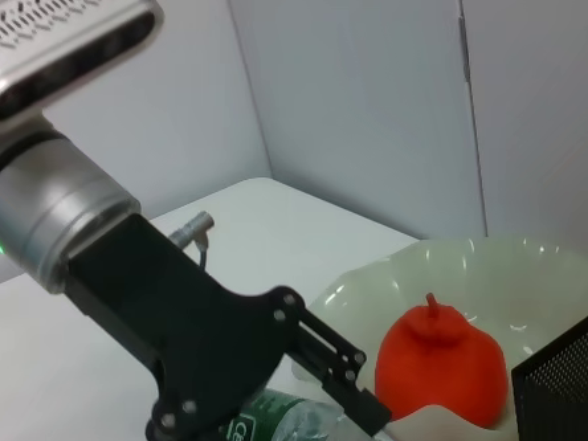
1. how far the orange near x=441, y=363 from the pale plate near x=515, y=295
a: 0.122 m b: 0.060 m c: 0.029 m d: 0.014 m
a
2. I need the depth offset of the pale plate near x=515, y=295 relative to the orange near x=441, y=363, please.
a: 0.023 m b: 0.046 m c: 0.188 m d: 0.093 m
d
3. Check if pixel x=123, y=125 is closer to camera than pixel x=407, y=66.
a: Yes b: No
b
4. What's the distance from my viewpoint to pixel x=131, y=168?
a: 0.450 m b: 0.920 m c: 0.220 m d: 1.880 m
b
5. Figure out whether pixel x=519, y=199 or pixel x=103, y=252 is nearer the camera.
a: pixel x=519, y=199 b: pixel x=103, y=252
b
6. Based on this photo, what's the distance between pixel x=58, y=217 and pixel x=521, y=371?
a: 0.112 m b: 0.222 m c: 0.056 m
b
